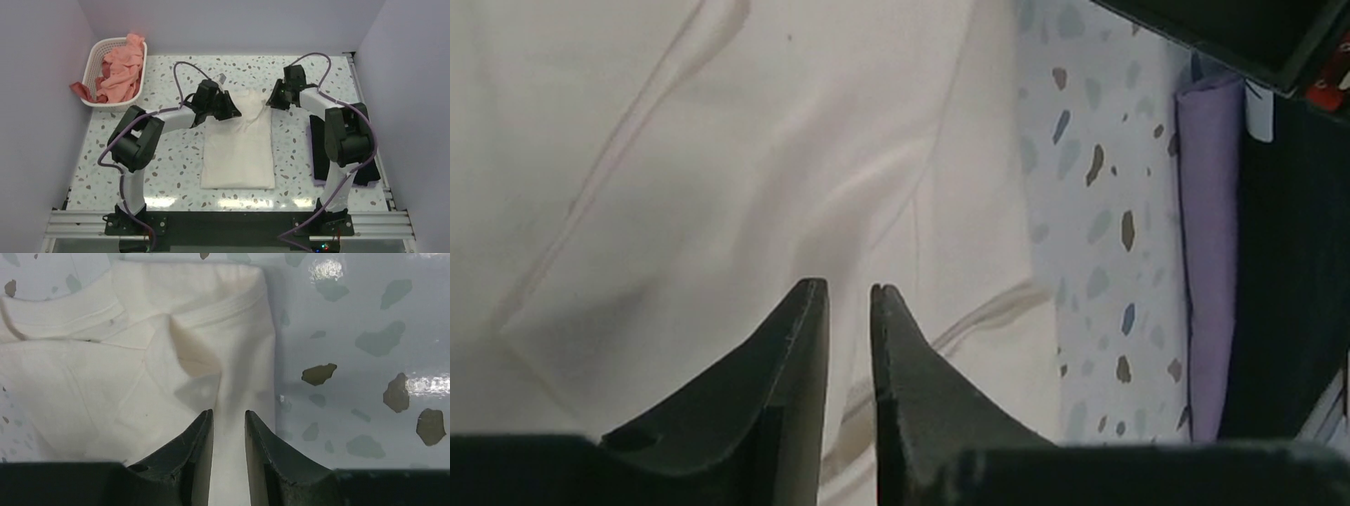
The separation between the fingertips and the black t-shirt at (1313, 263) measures 32 centimetres.
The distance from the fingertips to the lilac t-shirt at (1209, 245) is 28 centimetres.
